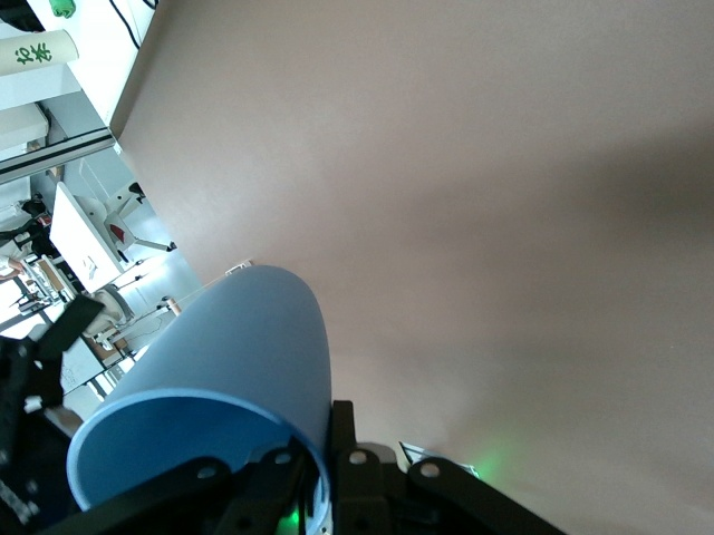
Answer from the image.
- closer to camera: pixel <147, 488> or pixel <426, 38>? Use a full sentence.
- For pixel <147, 488> versus pixel <426, 38>, closer to the camera is pixel <147, 488>.
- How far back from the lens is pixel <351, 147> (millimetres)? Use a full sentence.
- The distance from the camera to pixel <351, 147> is 564 mm.
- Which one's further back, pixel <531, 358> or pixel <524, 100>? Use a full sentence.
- For pixel <531, 358> versus pixel <524, 100>, the deeper object is pixel <531, 358>.
